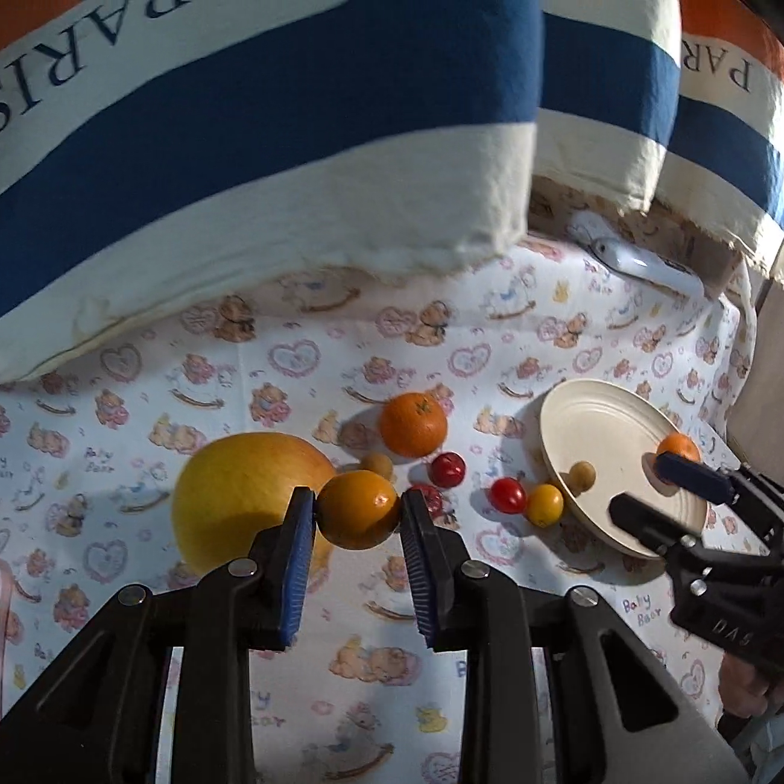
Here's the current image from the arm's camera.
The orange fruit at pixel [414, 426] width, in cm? about 4.9 cm
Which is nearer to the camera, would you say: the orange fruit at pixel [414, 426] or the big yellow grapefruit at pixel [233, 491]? the big yellow grapefruit
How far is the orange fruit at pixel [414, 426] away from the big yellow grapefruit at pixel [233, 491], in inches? about 5.6 in
